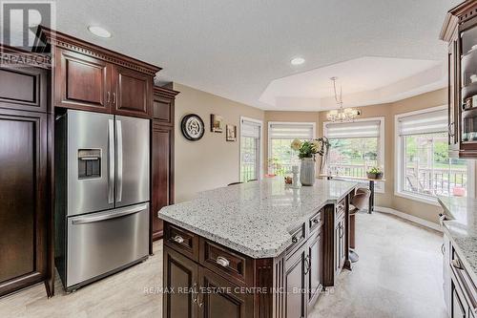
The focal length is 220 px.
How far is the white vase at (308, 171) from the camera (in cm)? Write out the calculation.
Opposite edges: (307, 157), (307, 186)
Actual size ≈ 35.8 cm
Size in pixels = 186 - 157 = 29 px
Distance from the camera = focal length · actual size / size in pixels = 220 · 35.8 / 29 = 271.6 cm
